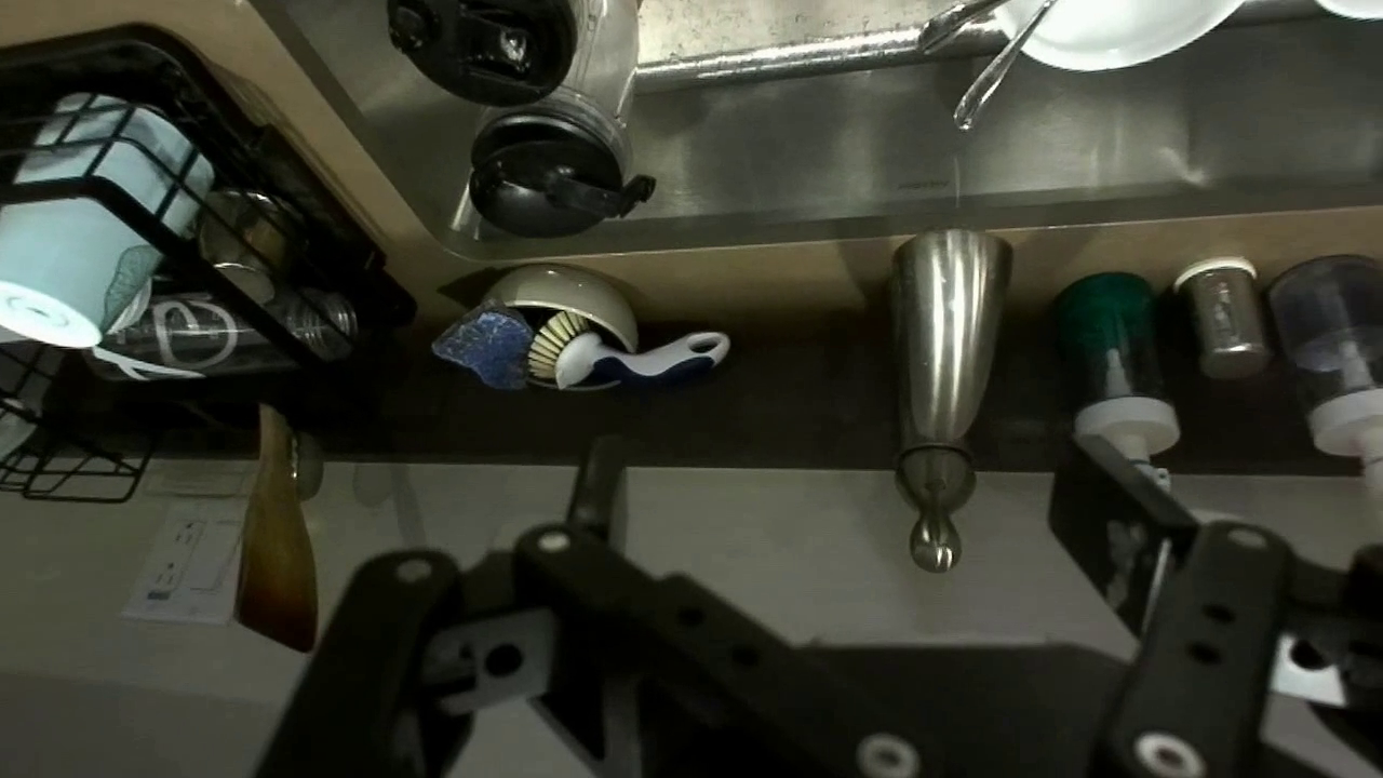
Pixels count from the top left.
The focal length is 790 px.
**Question:** To reach the handle @ (991, 77) starting at the small metal canister @ (1217, 290), which would be the wrong way to move in the image, right or left?
**Answer:** Right

**Question:** If the camera pans left, will the small metal canister @ (1217, 290) drift toward the middle of the frame?
**Answer:** No

**Question:** To bring the handle @ (991, 77) to the middle of the view, should the image content be dragged left or right?
**Answer:** Left

